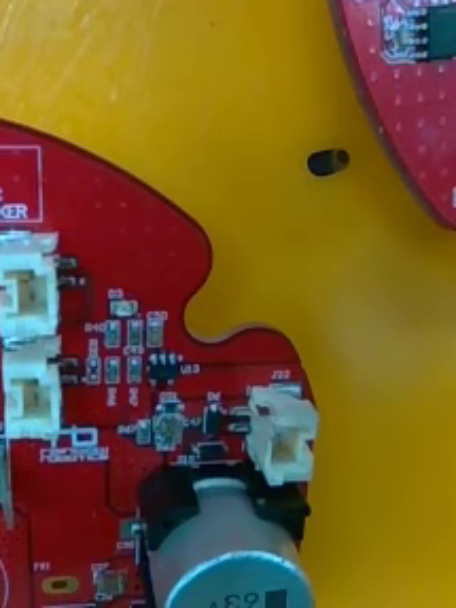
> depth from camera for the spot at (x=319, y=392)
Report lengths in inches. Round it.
~4 inches
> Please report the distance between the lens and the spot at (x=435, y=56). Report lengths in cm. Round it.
~9 centimeters
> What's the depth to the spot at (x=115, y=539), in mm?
~95 millimeters
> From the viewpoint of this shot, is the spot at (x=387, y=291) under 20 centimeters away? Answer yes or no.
Yes
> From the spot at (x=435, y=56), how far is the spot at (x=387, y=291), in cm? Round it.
~3 centimeters
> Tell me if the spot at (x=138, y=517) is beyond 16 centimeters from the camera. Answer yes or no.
No
